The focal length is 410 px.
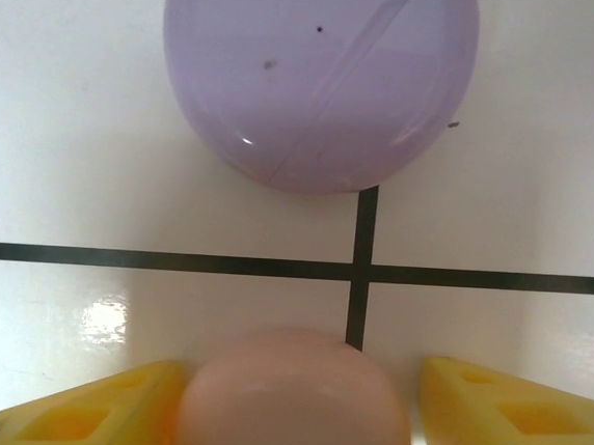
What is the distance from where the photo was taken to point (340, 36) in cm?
6.1

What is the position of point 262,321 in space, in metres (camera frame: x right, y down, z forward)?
(-0.008, 0.022, 0.090)

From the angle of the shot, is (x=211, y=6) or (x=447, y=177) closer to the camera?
(x=211, y=6)

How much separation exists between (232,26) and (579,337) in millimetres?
95

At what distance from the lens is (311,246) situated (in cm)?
8.7

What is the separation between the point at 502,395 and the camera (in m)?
0.071

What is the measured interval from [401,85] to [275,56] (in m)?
0.019

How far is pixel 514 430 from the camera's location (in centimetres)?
6.0

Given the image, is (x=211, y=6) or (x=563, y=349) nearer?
(x=211, y=6)

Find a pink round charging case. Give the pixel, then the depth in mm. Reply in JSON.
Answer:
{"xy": [292, 407], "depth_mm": 72}

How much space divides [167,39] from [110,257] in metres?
0.048

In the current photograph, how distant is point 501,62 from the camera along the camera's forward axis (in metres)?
0.078

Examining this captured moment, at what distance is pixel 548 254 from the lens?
86 mm

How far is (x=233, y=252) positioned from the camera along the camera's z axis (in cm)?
8.7

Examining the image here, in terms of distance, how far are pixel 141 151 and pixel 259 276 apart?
0.035 m

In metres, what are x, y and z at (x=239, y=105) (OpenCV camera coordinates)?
(-0.009, -0.018, 0.063)

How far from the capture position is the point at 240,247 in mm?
87

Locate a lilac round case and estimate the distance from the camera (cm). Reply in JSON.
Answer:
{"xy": [321, 80], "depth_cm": 6.2}
